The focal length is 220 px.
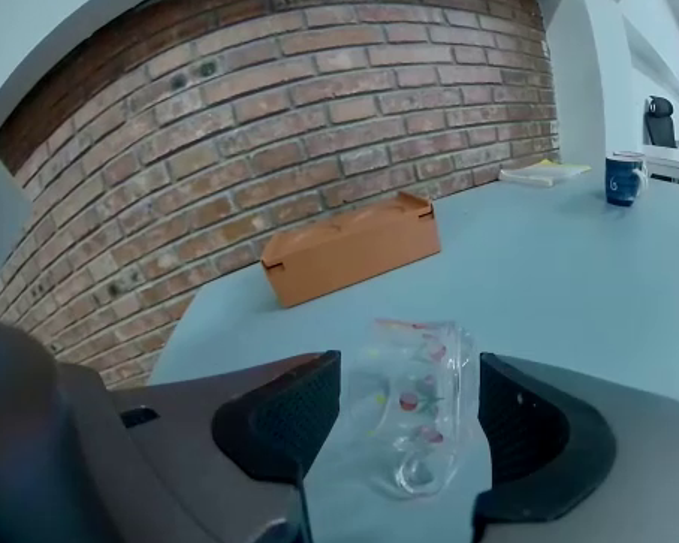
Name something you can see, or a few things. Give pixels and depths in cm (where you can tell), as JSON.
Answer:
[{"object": "orange box", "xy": [352, 250], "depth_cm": 29.4}, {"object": "clear printed cup", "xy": [415, 406]}, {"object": "bench", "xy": [633, 268]}]

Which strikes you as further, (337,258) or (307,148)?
(307,148)

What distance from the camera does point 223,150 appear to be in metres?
0.434

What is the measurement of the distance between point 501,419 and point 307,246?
0.894 feet

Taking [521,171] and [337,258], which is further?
[521,171]

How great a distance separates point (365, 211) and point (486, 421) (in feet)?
1.109

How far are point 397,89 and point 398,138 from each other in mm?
121

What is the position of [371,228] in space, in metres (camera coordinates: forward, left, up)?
(0.284, -0.040, 0.056)

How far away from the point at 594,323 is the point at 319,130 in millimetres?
556

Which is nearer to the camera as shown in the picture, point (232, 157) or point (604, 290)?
point (604, 290)

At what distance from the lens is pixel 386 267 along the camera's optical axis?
0.308m

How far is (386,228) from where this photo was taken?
0.932 ft

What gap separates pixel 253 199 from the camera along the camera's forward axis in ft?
1.598

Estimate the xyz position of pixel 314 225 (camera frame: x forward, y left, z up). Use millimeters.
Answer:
(384, 43, 78)

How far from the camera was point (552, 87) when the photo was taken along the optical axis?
0.411 metres

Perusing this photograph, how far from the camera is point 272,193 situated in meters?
0.488

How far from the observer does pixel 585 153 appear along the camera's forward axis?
41.7 centimetres

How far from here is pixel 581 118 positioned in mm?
374
